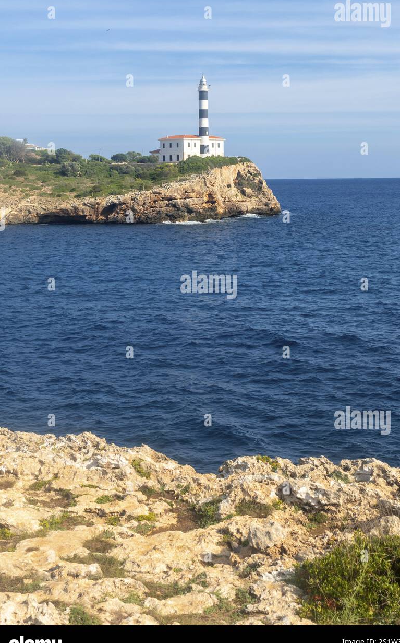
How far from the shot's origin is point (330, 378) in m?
30.9

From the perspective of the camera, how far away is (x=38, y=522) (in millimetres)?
13814

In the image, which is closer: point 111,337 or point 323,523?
point 323,523

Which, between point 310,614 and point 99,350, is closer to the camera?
point 310,614

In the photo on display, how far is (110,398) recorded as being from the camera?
2930 cm

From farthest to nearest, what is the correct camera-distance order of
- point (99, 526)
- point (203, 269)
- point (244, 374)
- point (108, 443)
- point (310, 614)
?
1. point (203, 269)
2. point (244, 374)
3. point (108, 443)
4. point (99, 526)
5. point (310, 614)

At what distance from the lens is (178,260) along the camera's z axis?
230 ft

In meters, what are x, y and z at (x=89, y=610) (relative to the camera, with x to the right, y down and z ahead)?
(-1.78, 4.69, 9.89)

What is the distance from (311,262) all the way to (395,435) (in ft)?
150

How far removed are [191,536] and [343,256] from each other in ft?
208

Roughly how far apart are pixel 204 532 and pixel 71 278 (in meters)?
48.9

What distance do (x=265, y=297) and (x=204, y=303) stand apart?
17.6 ft

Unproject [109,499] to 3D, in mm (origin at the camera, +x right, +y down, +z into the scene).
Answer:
(-2297, 4527, 15458)

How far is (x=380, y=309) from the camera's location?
149 ft

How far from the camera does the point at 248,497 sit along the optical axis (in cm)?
1516

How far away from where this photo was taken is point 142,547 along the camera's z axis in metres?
12.9

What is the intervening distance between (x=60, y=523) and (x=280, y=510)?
17.2ft

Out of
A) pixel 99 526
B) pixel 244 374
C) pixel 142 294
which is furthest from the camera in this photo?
pixel 142 294

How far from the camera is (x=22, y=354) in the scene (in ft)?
116

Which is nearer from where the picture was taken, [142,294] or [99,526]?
[99,526]

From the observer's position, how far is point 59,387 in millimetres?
30475

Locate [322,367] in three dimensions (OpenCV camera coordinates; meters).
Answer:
(6.66, 2.49, 32.65)
